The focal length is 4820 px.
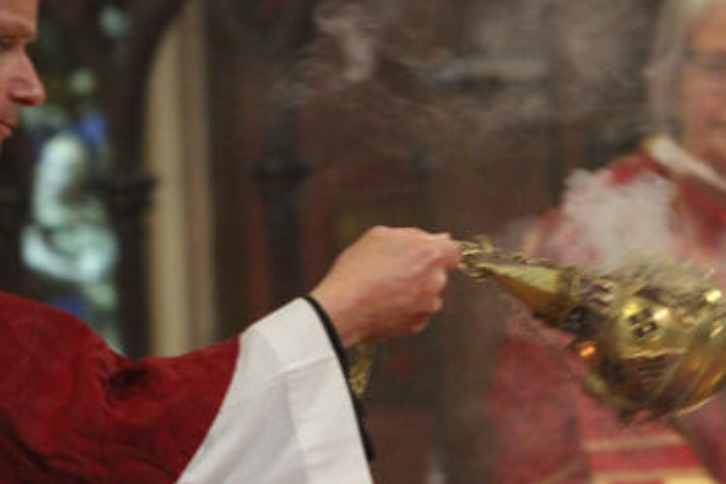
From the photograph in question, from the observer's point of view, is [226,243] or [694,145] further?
[226,243]

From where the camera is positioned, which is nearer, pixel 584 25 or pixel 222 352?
pixel 222 352

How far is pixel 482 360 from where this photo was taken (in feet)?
32.6

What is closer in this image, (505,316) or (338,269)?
(338,269)

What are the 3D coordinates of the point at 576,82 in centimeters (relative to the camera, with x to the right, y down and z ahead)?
(43, -32, 977)

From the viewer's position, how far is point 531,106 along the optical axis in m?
9.77

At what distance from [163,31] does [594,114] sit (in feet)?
6.08

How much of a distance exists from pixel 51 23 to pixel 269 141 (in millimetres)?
1696

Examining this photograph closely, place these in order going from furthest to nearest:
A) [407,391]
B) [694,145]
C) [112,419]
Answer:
1. [407,391]
2. [694,145]
3. [112,419]

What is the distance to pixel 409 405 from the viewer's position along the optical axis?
10.9 meters

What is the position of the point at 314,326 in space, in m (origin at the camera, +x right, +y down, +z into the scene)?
(-0.05, 0.08, 4.67)

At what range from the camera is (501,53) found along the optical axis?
32.4 ft

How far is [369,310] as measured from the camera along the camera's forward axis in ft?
15.4

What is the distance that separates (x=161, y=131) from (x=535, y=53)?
17.2 ft

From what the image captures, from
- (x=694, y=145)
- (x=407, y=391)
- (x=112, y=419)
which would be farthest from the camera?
(x=407, y=391)

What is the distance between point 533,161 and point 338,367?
5243 mm

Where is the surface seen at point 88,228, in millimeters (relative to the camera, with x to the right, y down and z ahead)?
(-808, -39, 14208)

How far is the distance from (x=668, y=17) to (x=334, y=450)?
438cm

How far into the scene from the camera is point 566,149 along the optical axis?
383 inches

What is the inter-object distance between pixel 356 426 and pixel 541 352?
377 cm

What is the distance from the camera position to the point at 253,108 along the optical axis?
38.0 ft

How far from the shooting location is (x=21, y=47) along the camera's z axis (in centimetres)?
513

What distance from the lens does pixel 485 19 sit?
389 inches
